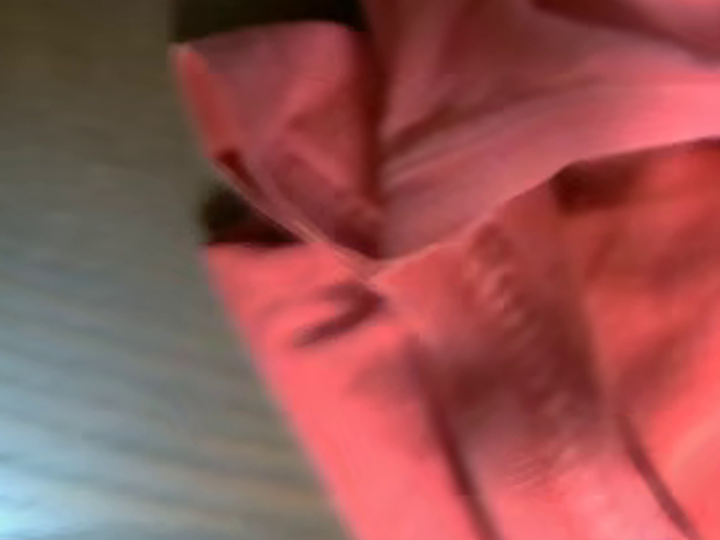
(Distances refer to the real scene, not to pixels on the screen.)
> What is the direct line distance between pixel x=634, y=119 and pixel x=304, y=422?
3.9 in
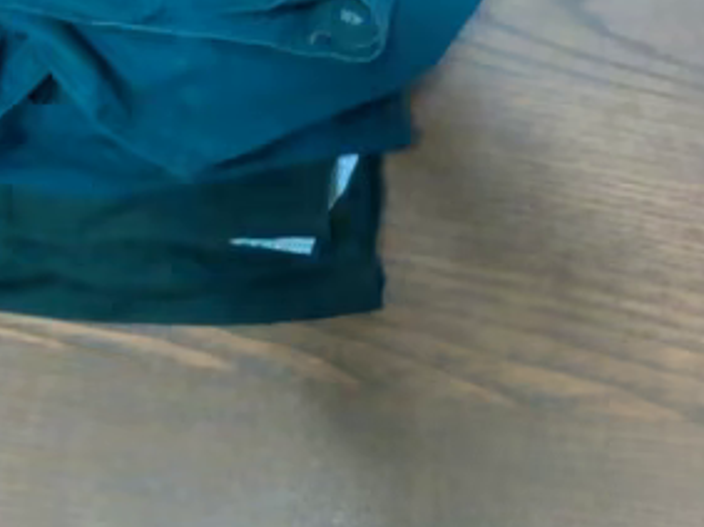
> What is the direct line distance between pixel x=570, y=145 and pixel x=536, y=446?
6.7 in
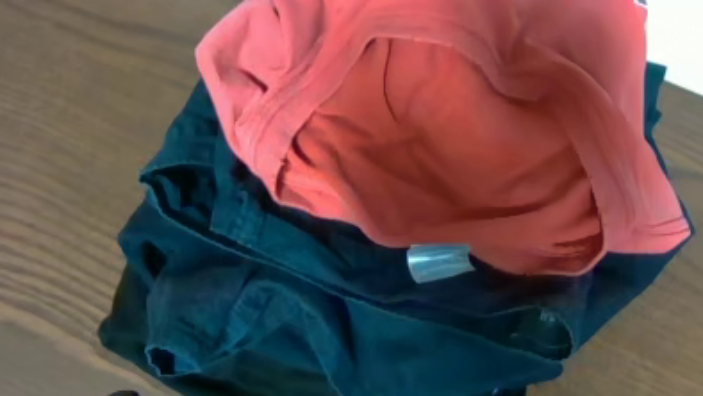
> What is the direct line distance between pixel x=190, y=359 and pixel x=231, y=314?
1.0 in
